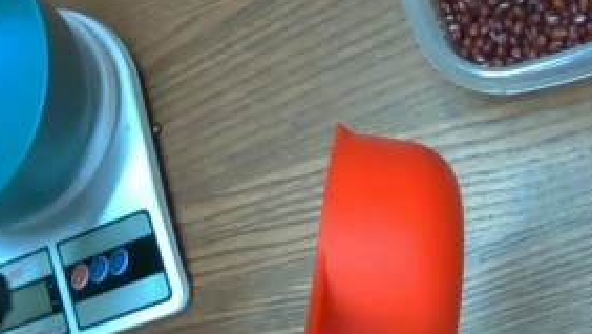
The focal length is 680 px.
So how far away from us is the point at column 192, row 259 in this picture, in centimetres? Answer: 41.7 centimeters
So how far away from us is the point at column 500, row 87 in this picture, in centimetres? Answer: 30.2 centimeters
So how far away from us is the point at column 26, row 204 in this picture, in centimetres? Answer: 37.8 centimeters
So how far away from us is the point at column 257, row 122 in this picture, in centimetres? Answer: 41.8 centimeters
